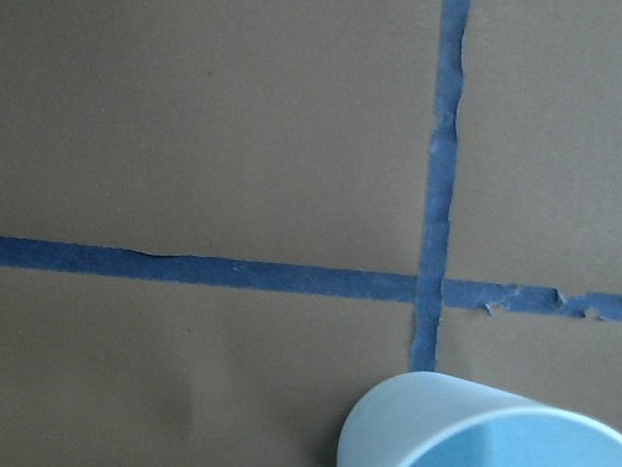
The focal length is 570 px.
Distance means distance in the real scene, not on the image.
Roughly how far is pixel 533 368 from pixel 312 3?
150mm

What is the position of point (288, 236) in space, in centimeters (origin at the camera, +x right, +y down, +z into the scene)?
(-0.8, 0.1, 19.7)

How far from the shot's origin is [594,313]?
20.6 centimetres

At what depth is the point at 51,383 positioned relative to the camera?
0.190 meters

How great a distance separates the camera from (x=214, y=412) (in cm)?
19.4

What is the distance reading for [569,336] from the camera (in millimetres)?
205

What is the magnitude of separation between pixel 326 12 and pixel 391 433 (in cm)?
13.9

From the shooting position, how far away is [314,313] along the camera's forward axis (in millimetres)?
197

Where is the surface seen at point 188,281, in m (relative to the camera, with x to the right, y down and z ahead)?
(-0.042, 0.016, 0.194)

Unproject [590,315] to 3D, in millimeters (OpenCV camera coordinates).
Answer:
(101, 30, 205)

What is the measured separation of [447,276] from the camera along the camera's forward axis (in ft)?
0.661

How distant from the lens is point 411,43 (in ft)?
0.662

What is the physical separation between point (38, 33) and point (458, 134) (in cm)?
14.5

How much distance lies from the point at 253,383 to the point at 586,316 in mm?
121

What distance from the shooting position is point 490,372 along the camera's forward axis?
0.202 m

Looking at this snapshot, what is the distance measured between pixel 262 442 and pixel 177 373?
0.038 meters

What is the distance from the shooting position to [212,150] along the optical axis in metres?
0.196

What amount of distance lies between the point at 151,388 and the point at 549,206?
153mm
